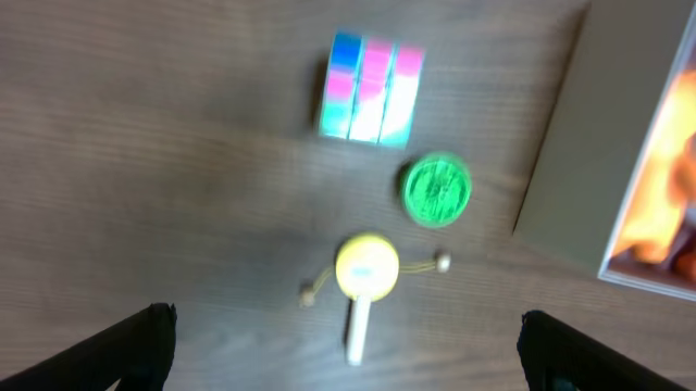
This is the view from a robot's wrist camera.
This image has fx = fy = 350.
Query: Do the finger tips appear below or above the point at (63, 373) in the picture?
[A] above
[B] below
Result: A
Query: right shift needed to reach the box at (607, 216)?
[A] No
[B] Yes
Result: B
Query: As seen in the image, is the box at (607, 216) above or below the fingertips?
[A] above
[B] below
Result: A
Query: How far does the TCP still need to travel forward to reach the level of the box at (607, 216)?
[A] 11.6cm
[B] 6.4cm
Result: A
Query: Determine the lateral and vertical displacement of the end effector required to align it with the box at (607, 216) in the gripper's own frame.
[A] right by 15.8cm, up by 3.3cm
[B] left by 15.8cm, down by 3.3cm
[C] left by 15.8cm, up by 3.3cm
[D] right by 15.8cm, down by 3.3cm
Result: D
